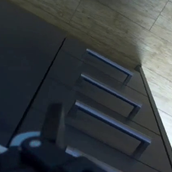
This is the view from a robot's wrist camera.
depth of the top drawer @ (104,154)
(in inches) Somewhere near 20.5 inches.
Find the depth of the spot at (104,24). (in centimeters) Depth: 121.6 centimeters.
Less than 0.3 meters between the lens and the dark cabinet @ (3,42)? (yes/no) No.
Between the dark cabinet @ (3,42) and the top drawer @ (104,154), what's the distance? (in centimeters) It's about 37.4 centimeters.
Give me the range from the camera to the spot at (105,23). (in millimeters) 1214 millimeters from the camera.
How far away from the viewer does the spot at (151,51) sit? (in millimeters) Close to 1253 millimeters.
